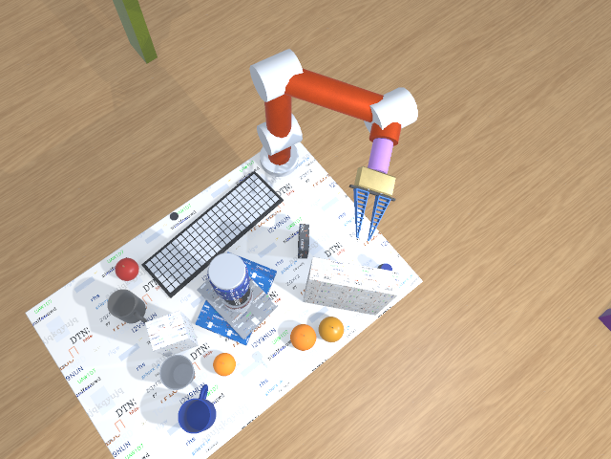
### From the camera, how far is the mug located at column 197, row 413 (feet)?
4.3 ft

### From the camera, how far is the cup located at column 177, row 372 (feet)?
4.4 ft

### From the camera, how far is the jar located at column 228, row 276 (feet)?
3.6 ft

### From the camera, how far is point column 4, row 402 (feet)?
6.7 ft

